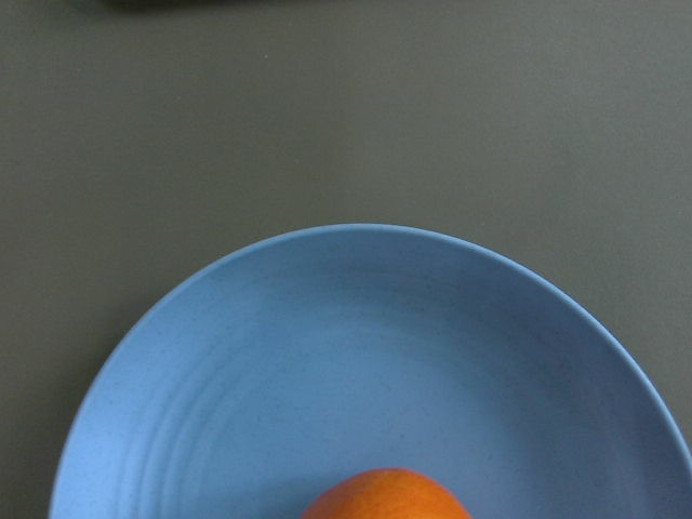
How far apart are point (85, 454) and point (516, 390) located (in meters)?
0.167

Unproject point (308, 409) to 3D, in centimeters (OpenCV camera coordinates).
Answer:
(-1.6, 6.2, 20.6)

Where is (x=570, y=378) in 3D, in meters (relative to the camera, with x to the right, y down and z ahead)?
(0.082, 0.045, 0.185)

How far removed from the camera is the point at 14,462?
22.6 cm

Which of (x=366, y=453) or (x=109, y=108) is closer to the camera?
(x=366, y=453)

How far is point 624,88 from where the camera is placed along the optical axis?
0.209 m

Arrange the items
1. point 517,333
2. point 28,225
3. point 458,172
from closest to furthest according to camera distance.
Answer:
point 517,333 → point 458,172 → point 28,225

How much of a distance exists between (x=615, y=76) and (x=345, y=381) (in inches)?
6.74

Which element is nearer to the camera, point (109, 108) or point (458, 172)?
point (458, 172)

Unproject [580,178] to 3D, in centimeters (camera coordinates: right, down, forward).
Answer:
(9.6, -3.3, 20.6)

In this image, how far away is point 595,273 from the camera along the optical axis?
20.0 centimetres

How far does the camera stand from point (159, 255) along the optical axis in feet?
0.754

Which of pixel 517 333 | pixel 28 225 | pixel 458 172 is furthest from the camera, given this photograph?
pixel 28 225

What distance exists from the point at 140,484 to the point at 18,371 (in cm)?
8.7

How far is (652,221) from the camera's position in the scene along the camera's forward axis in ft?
0.655

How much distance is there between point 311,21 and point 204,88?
0.196 feet

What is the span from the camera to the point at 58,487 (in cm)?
18.5

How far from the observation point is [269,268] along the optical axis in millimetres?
194

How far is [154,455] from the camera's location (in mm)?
200

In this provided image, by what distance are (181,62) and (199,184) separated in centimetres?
6.3

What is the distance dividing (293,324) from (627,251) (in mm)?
138

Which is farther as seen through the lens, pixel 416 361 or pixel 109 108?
pixel 109 108

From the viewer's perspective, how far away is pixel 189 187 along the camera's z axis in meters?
0.232
